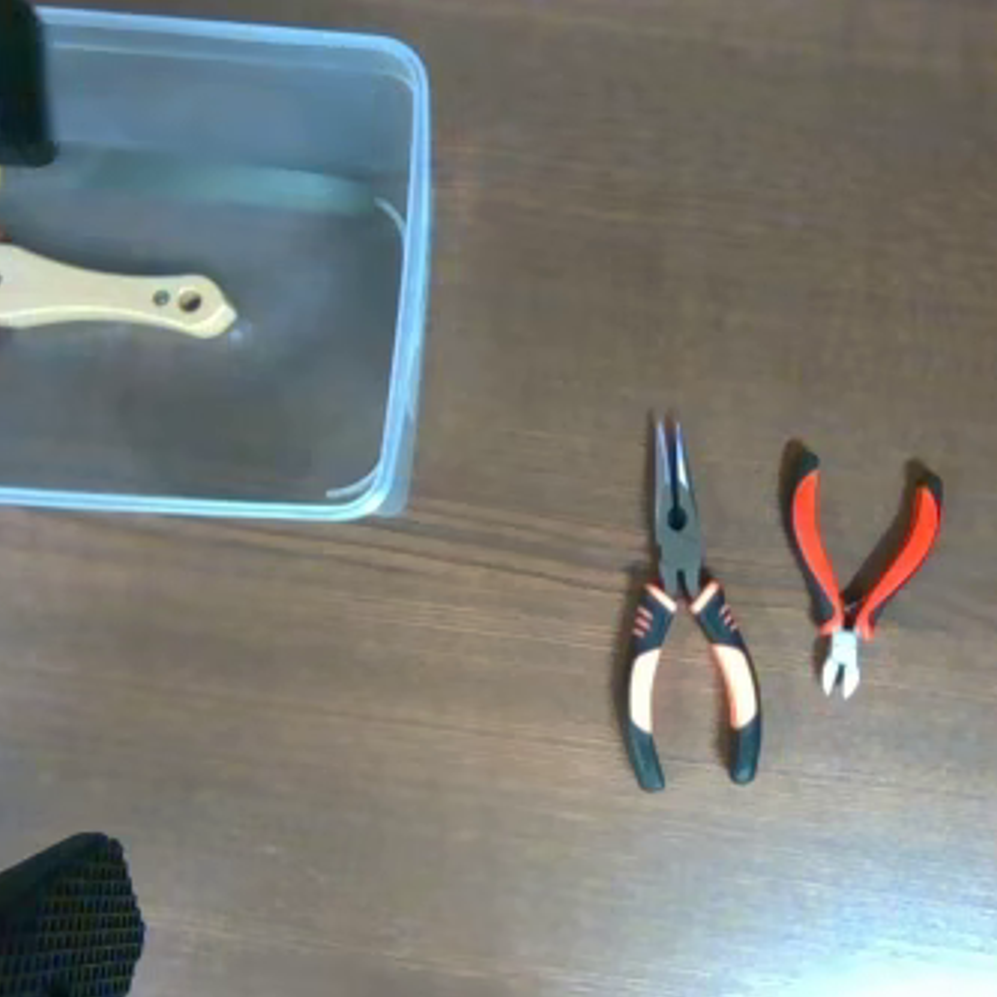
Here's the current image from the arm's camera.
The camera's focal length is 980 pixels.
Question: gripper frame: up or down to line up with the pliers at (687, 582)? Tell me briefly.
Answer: You'd move down.

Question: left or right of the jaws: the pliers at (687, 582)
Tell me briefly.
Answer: I'd say right.

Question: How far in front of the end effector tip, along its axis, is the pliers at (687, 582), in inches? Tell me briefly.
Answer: 12.7 inches more.

